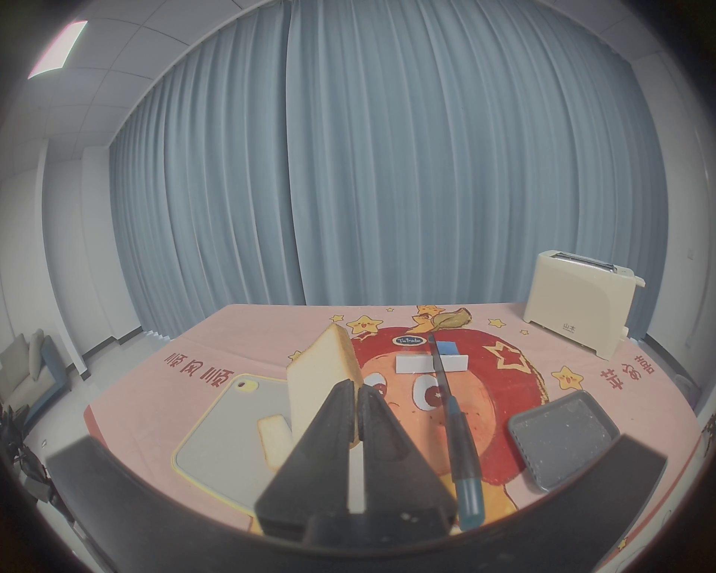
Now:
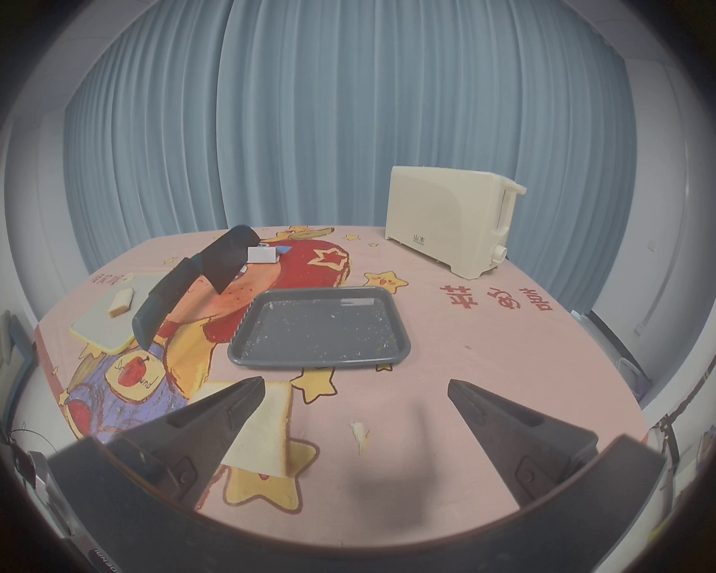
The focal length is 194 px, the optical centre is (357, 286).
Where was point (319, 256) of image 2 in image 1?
[497, 356]
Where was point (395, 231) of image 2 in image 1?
[540, 316]
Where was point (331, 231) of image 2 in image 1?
[468, 313]
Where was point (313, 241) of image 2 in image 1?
[469, 332]
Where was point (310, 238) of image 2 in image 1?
[461, 328]
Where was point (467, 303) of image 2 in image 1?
[619, 384]
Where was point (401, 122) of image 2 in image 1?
[479, 180]
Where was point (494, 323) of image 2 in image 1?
[635, 396]
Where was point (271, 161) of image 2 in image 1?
[350, 220]
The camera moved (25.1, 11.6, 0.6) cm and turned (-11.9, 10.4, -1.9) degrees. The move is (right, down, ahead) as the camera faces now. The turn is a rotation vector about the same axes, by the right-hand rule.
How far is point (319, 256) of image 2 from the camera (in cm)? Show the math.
Match in image 1: (497, 356)
Lens distortion: too large to triangulate
Estimated depth ≈ 33.4 cm
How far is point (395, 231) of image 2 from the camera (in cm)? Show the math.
Match in image 1: (540, 316)
Lens distortion: too large to triangulate
Estimated depth ≈ 38.5 cm
